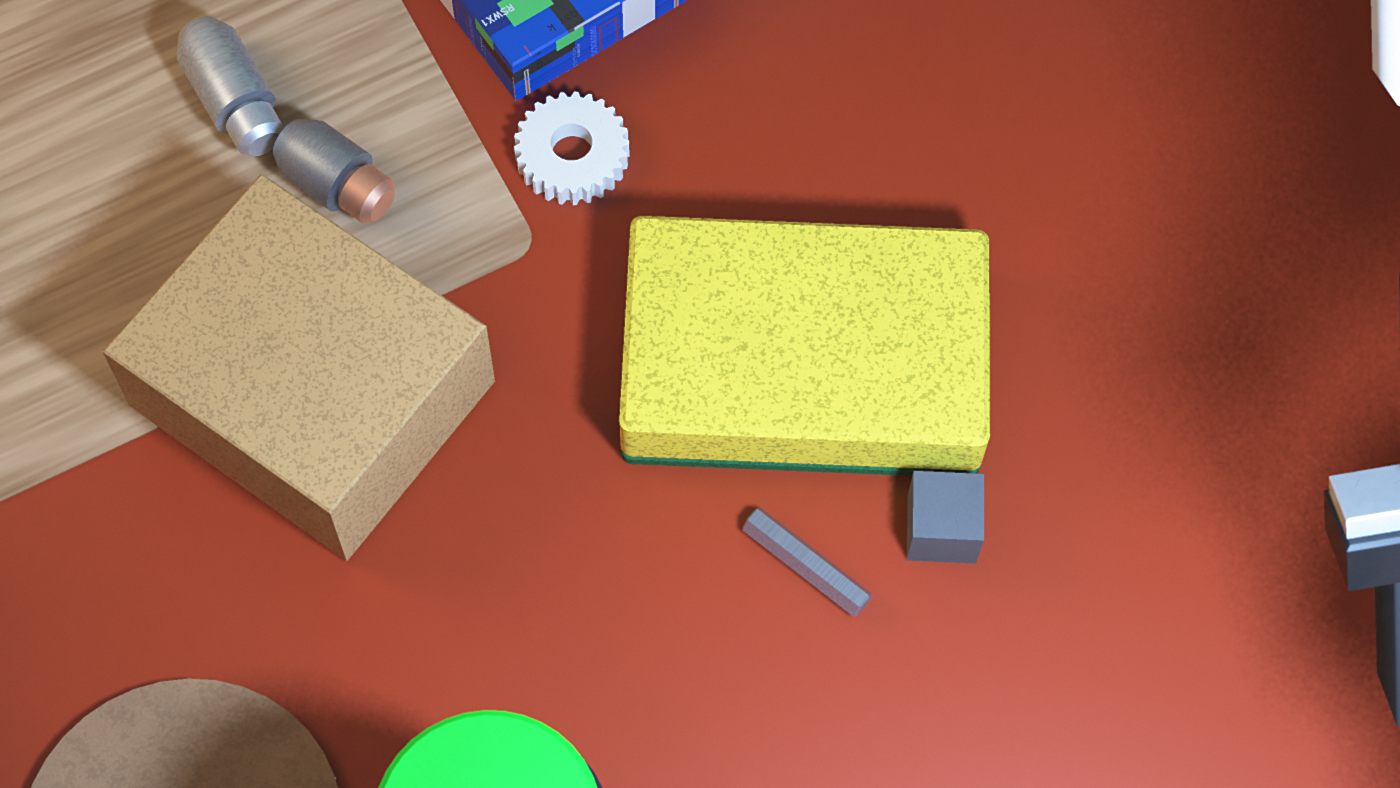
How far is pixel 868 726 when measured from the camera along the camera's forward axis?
0.790m

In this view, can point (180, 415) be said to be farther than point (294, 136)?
No

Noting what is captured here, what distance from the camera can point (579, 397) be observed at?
0.831 m

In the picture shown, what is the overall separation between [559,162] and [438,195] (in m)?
0.042

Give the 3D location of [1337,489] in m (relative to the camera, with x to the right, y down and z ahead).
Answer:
(0.148, 0.022, 0.598)

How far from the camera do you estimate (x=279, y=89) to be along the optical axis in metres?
0.873

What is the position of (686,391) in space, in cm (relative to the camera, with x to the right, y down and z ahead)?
(-0.4, -0.1, 79.9)

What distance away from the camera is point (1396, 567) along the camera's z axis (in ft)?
1.954

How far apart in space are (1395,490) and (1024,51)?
1.063 feet

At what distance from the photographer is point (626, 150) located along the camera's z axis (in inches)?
33.89

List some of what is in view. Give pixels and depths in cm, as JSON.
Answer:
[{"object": "plug", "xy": [333, 170], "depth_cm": 83.6}]

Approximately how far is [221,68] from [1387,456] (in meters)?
0.399

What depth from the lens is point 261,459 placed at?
0.773 metres

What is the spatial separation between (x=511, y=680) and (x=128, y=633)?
0.120m

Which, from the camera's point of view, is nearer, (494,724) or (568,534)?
(494,724)

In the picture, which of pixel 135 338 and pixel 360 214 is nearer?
pixel 135 338

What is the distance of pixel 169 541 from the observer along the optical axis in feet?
2.660

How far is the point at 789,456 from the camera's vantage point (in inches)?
31.89
